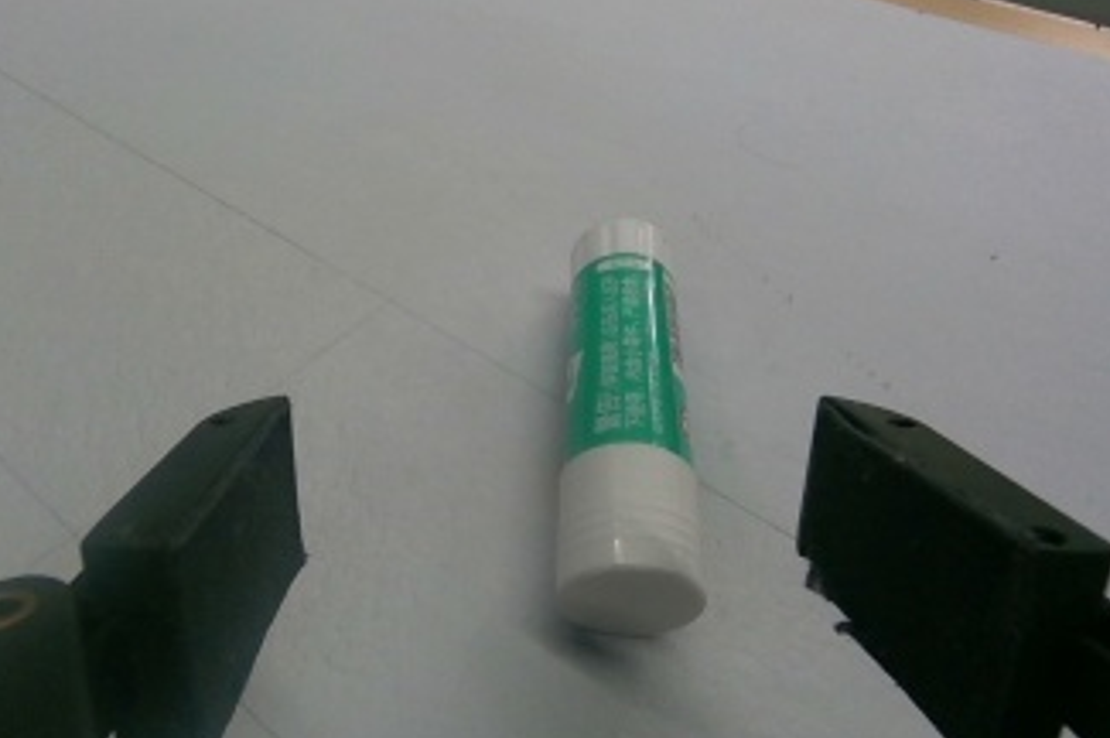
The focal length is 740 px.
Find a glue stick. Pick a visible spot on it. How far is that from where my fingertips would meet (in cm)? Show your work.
Where the fingertips would meet: at (542, 460), depth ≈ 11.2 cm
Glue stick: at (626, 541), depth ≈ 12.5 cm
Ahead = object depth − fingertip depth = 12.5 − 11.2 = 1.3 cm
Right of the fingertips ≈ 1.5 cm
Down from the fingertips ≈ 1.5 cm
Total distance = √(ahead² + right² + down²) = √(1.3² + 1.5² + 1.5²) = 2.5 cm
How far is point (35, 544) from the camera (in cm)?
15.0
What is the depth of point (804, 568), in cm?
15.0
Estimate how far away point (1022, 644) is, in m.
0.069
